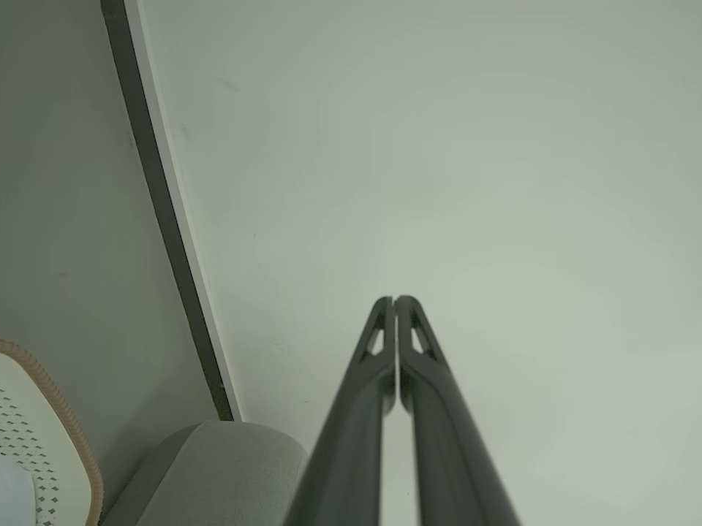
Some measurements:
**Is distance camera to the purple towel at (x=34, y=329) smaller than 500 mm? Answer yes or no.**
The camera can't see the purple towel from here.

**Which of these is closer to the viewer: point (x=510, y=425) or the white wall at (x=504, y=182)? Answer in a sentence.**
From the camera's viewpoint, the closer of point (x=510, y=425) and the white wall at (x=504, y=182) is the white wall at (x=504, y=182).

